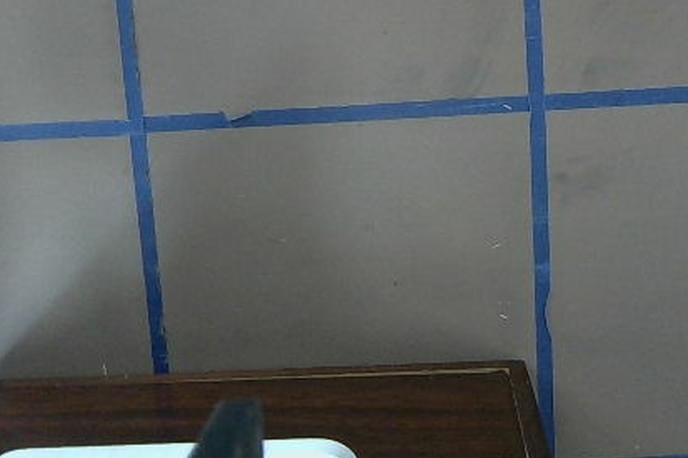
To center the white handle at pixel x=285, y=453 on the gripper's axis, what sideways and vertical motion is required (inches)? 2.9 inches left, 3.6 inches down
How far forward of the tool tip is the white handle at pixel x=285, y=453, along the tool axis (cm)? 15.3 centimeters
